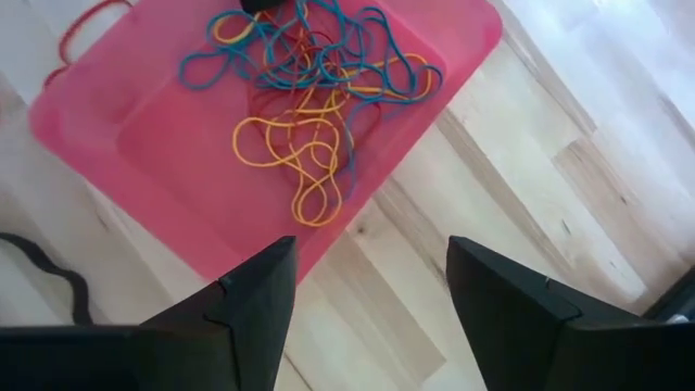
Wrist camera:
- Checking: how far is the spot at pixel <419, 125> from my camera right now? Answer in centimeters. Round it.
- Around 29 centimeters.
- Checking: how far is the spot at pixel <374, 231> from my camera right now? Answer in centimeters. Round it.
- Around 28 centimeters.
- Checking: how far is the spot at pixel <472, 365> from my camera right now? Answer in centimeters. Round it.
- Around 28 centimeters.
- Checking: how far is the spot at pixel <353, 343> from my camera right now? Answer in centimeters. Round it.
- Around 27 centimeters.
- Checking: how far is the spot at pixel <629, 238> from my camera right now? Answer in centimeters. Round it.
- Around 30 centimeters.
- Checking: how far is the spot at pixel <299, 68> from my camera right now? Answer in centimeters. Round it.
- Around 28 centimeters.
